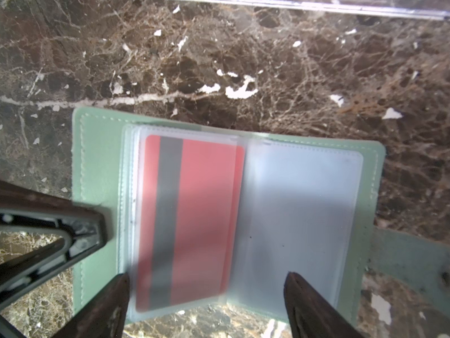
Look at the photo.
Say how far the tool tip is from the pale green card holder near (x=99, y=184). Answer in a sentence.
The pale green card holder near (x=99, y=184) is 2.6 in away.
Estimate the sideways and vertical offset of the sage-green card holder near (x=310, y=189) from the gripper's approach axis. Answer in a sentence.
The sideways and vertical offset from the gripper's axis to the sage-green card holder near (x=310, y=189) is 2.4 in right and 1.2 in up.
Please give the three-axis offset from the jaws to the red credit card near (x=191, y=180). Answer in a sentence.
You'd move 0.2 in left, 1.7 in up and 0.9 in forward.
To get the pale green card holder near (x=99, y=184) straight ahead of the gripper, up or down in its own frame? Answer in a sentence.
To aim directly at the pale green card holder near (x=99, y=184), the end effector must shift, in its own frame, up.
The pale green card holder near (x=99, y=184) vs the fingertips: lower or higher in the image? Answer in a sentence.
In the image, the pale green card holder near (x=99, y=184) appears higher than the fingertips.
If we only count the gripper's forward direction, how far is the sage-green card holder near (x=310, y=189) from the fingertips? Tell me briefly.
About 1.2 in, forward only.
